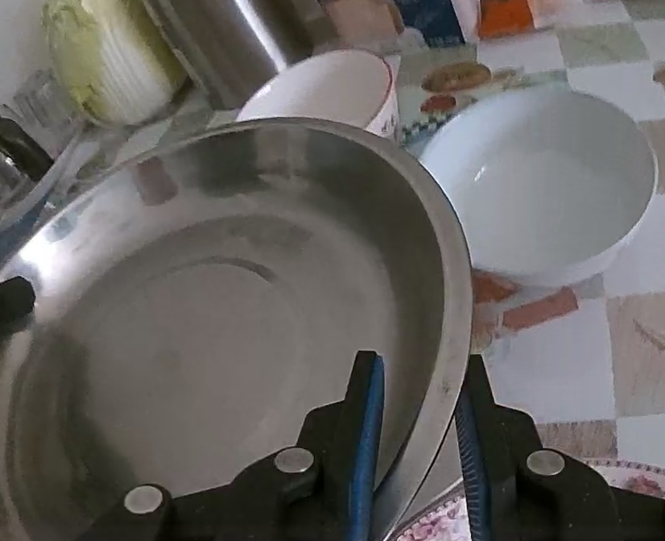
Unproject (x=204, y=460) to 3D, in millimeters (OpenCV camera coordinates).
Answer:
(-47, 67, 162)

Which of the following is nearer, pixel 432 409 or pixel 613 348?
pixel 432 409

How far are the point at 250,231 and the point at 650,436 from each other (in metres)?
0.196

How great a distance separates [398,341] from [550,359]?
0.314ft

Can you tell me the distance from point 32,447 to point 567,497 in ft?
0.684

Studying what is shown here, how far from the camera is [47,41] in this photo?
425 millimetres

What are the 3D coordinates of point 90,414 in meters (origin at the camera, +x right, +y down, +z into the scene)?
(-0.105, 0.061, 0.188)

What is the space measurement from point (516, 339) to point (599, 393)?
0.049m

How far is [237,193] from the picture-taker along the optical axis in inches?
8.93

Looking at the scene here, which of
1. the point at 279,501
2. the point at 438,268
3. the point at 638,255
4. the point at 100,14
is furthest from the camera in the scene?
the point at 100,14

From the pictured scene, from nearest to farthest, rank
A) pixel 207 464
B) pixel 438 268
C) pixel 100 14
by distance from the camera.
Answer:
pixel 438 268
pixel 207 464
pixel 100 14

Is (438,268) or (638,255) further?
(638,255)

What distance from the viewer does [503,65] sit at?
332mm

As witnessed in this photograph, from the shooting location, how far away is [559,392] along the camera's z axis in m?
0.200

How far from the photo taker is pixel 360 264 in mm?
182

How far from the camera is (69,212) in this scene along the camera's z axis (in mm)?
230

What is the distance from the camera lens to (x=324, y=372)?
16.7cm

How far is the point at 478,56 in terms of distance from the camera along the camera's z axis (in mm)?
349

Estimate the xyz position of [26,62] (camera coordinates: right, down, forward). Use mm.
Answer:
(-530, -328, 664)

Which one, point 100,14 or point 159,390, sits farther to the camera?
point 100,14

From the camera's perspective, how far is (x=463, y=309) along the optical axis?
0.122 meters

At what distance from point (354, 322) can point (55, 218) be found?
0.167 metres

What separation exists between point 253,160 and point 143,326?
0.089 metres
